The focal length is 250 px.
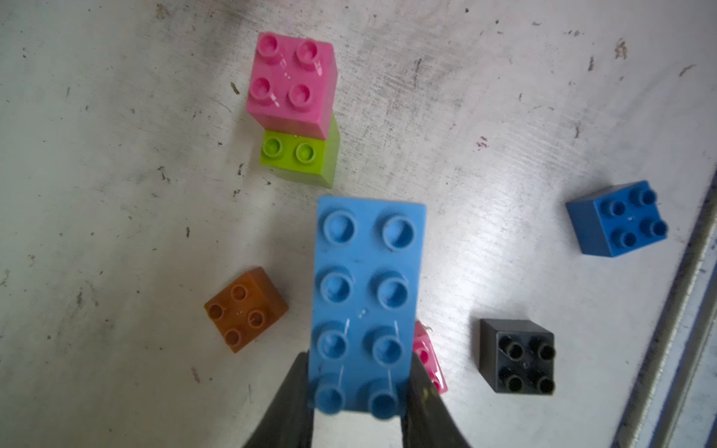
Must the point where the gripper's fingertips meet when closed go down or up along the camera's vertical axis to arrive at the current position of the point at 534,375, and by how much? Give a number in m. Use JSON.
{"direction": "down", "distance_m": 0.026}

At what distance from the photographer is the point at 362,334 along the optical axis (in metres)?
0.081

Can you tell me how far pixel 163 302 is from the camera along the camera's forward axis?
0.527ft

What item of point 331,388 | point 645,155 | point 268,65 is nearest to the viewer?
point 331,388

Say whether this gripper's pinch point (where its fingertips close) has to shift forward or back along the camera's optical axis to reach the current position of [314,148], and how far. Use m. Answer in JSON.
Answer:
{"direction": "forward", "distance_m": 0.025}

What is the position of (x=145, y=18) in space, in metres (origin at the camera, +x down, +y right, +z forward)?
(-0.126, -0.138, 0.163)

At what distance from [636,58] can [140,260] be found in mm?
334

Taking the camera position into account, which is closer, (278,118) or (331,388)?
(331,388)

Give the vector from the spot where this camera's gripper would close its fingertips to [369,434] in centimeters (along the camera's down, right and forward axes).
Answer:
(7.2, 0.8, 6.0)

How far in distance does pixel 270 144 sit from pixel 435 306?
0.129 metres

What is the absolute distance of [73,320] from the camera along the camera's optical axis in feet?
0.532

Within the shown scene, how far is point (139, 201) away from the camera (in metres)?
0.162

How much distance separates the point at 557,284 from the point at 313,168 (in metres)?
0.161

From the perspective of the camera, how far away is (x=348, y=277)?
0.250 ft

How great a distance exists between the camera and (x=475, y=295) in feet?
0.508

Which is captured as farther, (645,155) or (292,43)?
(645,155)

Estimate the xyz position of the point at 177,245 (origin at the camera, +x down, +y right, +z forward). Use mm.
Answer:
(13, -116, 161)

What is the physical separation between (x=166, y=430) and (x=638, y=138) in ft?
1.123

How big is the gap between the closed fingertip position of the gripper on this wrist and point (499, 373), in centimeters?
9.3

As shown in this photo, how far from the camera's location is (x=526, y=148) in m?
0.155

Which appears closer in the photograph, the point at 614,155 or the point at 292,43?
the point at 292,43

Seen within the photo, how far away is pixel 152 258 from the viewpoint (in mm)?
161

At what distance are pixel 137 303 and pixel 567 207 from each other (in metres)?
0.278

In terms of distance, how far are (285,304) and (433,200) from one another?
0.362 feet

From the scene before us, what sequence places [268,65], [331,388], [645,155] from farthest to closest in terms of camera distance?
[645,155]
[268,65]
[331,388]

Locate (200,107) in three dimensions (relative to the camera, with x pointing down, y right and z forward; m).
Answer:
(-0.071, -0.101, 0.162)

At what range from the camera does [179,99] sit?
0.162 metres
